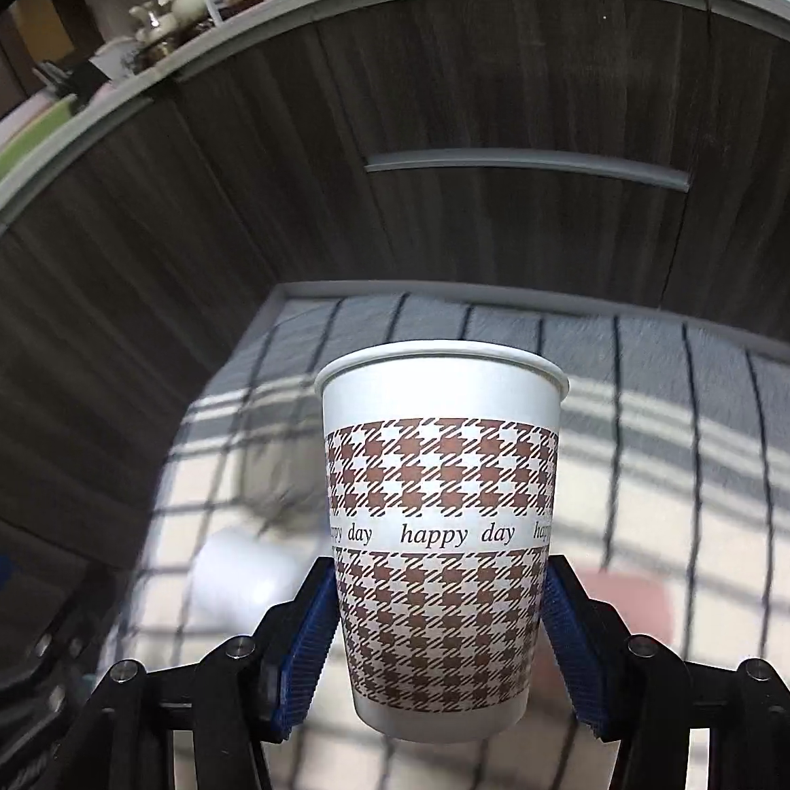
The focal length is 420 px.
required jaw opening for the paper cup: 0.053 metres
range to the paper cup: 0.087 metres
